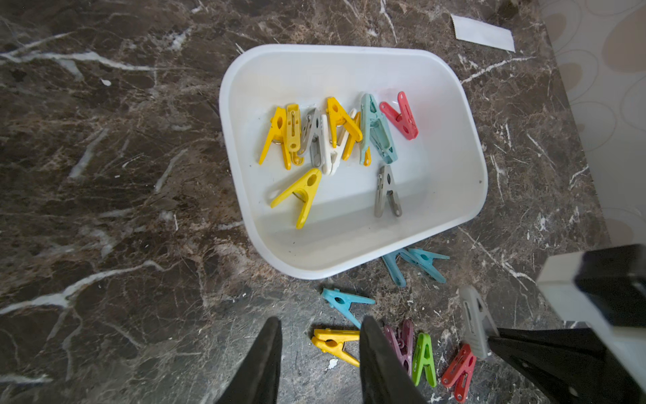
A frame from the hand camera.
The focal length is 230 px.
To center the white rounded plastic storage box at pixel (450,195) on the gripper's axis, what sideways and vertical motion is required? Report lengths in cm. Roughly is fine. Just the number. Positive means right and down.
+15, +2
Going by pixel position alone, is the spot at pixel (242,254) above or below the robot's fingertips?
above
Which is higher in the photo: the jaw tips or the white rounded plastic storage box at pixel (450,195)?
the white rounded plastic storage box at pixel (450,195)
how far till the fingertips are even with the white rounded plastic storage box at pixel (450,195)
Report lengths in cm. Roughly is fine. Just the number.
17
